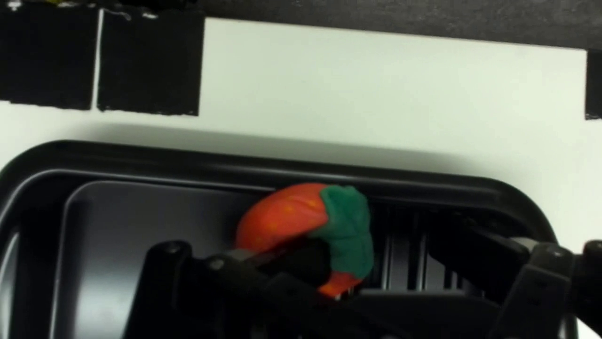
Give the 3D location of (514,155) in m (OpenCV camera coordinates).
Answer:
(0.108, -0.008, 0.175)

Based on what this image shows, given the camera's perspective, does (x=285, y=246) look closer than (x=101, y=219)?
Yes

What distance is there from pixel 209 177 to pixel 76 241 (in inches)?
3.27

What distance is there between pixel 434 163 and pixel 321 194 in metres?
0.076

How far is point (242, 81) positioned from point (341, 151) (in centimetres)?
6.1

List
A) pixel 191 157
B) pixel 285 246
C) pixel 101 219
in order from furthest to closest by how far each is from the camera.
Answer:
pixel 101 219 > pixel 191 157 > pixel 285 246

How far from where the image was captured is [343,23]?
0.177 m

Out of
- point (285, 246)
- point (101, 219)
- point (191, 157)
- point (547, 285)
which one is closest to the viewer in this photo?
point (547, 285)

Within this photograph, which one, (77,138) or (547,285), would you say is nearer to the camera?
(547,285)

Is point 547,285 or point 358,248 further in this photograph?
point 358,248

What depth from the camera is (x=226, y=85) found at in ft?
0.567

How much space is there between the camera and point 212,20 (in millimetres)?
173

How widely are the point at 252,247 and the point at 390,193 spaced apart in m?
0.062

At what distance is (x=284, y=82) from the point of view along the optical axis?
0.569 ft

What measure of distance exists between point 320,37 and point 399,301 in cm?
13.1

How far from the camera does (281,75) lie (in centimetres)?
17.4

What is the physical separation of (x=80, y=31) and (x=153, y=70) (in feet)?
0.133

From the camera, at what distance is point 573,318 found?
116 mm

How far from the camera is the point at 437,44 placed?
0.175 metres

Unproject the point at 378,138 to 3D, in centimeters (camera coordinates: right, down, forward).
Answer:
(3.9, -1.6, 17.4)

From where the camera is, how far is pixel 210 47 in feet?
0.566

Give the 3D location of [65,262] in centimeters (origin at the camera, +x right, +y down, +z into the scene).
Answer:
(-11.6, 4.5, 16.9)

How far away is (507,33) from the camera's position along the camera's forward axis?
0.179 meters
